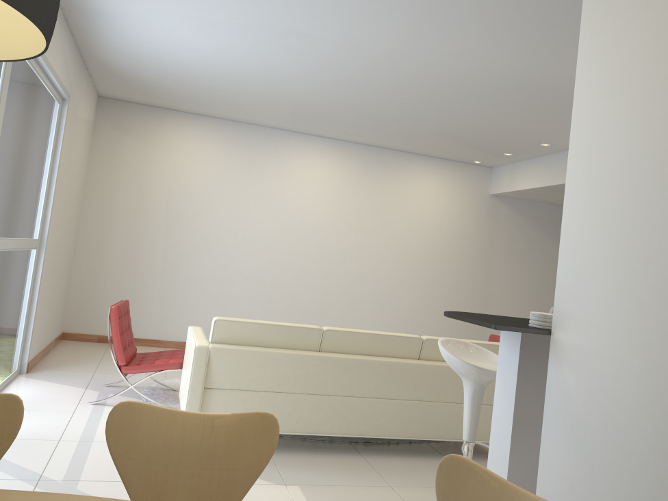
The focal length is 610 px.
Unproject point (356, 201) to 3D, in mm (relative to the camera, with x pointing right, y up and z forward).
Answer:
(338, 722, 8894)

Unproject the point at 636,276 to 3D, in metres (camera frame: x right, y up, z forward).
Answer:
(1.09, -0.09, 2.18)

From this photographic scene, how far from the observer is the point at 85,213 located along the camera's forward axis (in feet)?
25.9

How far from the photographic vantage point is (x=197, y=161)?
27.1 ft

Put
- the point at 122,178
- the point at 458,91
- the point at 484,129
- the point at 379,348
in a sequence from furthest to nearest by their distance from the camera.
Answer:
the point at 122,178, the point at 484,129, the point at 458,91, the point at 379,348

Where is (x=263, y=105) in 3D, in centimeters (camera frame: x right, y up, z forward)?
(-85, 177, 731)

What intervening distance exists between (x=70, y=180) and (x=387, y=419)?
14.4 ft

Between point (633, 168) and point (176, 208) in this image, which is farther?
point (176, 208)

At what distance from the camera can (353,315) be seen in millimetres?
8898

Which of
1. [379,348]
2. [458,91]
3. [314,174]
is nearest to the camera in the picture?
[379,348]

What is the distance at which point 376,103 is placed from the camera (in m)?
6.60

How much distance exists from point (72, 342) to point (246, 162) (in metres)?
3.24

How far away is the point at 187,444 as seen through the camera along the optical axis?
6.23 feet

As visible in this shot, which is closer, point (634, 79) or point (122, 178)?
point (634, 79)

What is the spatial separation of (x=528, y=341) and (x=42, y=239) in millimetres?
4686

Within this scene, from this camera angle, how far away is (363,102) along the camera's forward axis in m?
6.63

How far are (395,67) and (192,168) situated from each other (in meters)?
3.84

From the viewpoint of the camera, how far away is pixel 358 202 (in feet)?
29.2

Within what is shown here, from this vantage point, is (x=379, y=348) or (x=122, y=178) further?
(x=122, y=178)

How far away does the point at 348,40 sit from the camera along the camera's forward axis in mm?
4848

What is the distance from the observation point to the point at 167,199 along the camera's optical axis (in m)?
8.16

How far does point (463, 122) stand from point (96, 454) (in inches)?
202

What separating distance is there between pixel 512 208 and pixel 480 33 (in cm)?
559
